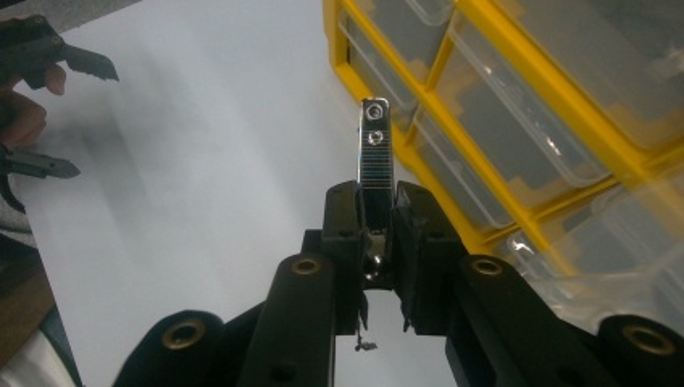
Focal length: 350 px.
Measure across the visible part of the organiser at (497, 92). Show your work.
True span ≈ 11.1 cm
Opposite edges: (446, 60), (568, 191)
Span in the image = √((568 − 446)² + (191 − 60)²) = 179 px
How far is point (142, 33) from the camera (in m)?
0.44
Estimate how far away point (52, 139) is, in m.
0.39
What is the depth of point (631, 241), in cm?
16.4
